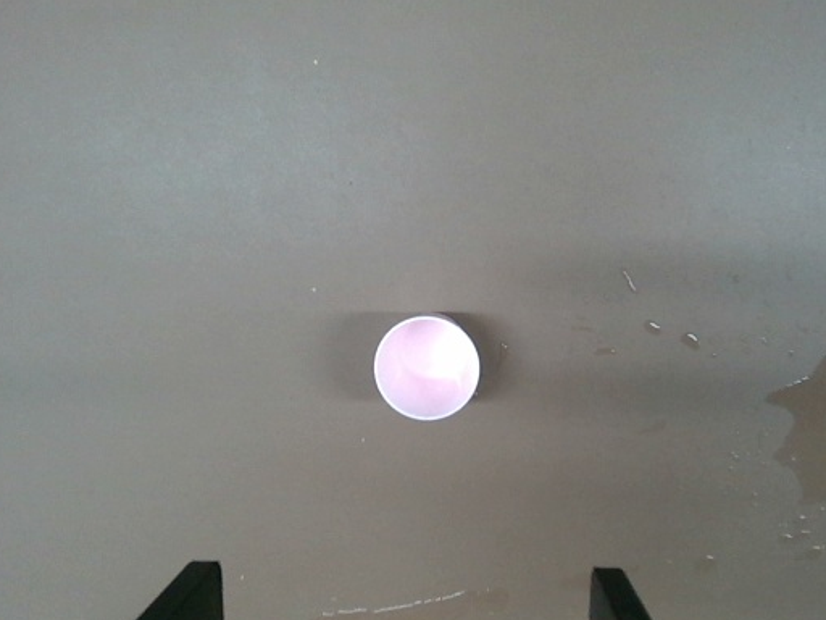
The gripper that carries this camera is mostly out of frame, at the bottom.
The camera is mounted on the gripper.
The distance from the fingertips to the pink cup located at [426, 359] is 0.370 m.
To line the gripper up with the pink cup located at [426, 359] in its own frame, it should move 0.008 m to the left and 0.035 m up.
